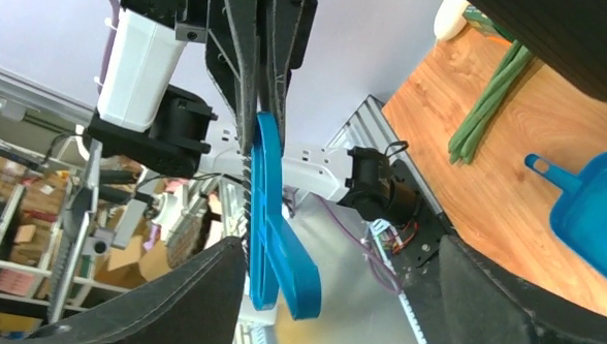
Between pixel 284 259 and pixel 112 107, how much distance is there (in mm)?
373

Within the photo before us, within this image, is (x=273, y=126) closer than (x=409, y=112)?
Yes

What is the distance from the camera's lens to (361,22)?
2.699ft

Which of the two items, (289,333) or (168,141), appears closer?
(168,141)

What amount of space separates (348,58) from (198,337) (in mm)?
817

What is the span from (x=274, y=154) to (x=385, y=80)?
73.8cm

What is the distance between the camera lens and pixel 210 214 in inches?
67.04

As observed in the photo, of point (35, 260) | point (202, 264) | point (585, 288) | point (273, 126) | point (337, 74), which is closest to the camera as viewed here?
point (202, 264)

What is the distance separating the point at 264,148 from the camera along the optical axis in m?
0.214

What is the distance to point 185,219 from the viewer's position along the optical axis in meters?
1.537

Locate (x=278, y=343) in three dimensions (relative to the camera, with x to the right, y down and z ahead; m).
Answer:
(-0.048, 0.336, 0.862)

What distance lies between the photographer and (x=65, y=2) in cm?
72.9

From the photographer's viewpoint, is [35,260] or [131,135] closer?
[131,135]

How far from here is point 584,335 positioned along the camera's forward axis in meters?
0.060

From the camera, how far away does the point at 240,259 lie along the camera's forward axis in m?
0.128

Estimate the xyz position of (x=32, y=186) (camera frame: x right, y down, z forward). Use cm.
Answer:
(-240.6, 13.5, 417.0)

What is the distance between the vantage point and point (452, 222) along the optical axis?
2.034 ft

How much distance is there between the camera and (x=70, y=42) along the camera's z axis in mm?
770

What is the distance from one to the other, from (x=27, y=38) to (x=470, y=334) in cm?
84.9

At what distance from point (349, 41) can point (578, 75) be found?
464mm

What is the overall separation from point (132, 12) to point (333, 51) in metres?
0.526

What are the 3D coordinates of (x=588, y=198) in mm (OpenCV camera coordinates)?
(322, 30, 468)

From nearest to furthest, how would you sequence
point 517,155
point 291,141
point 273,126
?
1. point 273,126
2. point 517,155
3. point 291,141
